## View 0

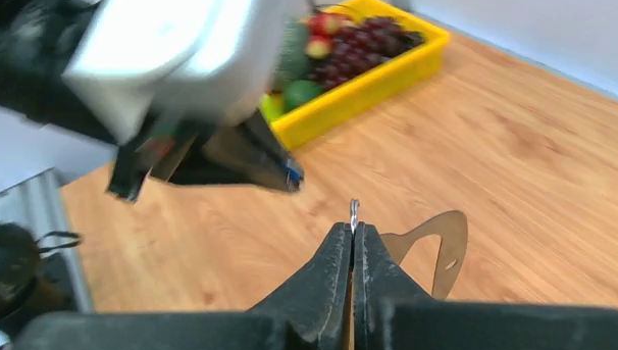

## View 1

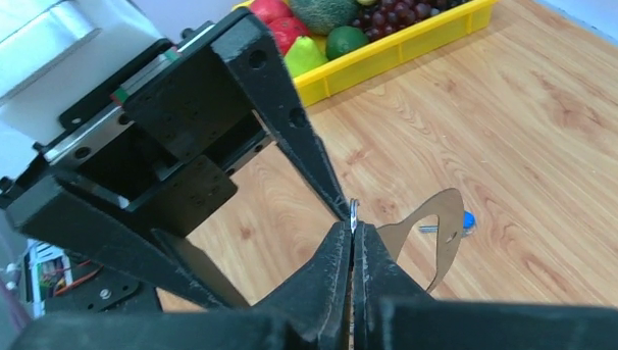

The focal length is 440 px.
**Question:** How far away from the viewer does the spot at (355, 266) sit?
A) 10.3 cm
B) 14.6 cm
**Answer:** A)

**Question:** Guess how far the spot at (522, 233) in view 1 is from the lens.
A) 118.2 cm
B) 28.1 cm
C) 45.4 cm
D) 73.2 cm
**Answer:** C)

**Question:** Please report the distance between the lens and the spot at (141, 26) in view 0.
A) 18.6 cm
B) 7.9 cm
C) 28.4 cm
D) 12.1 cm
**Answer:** D)

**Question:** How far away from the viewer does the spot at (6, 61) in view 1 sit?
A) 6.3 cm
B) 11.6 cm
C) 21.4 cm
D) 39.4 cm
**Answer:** B)

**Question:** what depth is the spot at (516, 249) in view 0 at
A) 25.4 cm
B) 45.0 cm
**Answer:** B)

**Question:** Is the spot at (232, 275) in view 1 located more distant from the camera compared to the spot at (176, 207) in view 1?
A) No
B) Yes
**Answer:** B)

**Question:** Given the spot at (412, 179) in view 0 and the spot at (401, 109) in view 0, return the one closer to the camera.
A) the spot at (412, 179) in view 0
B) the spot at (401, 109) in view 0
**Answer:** A)

